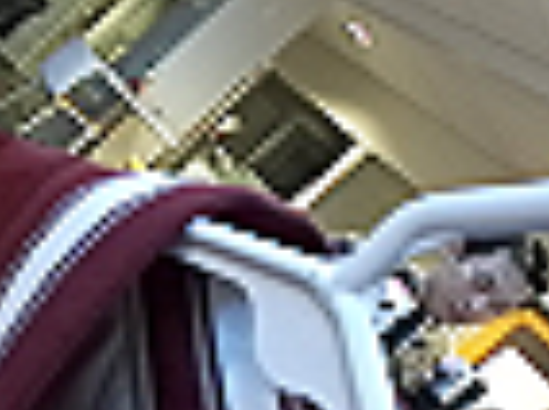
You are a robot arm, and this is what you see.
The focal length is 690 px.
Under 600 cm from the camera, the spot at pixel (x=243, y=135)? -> Yes
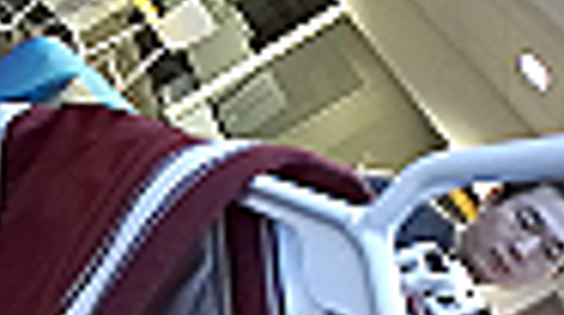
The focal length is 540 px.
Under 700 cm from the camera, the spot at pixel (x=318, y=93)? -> Yes
